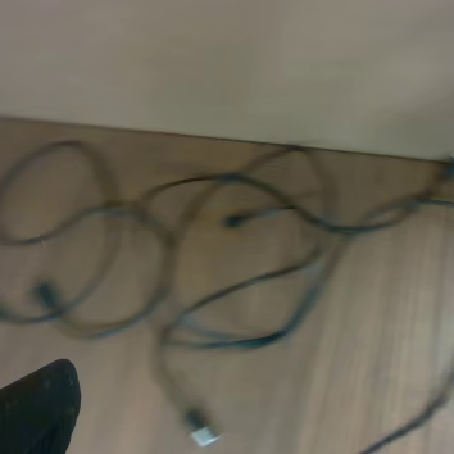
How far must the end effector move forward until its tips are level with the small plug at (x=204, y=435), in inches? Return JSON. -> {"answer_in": 6.3}
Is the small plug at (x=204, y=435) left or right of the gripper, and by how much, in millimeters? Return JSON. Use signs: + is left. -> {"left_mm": 63}
